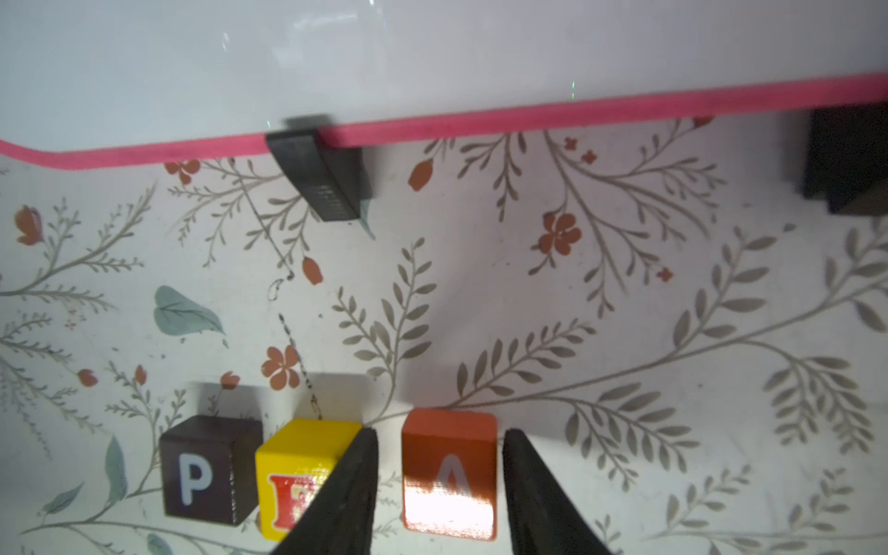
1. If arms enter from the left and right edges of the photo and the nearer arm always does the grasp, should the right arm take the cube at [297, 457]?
no
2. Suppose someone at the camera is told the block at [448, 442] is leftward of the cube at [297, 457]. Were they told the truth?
no
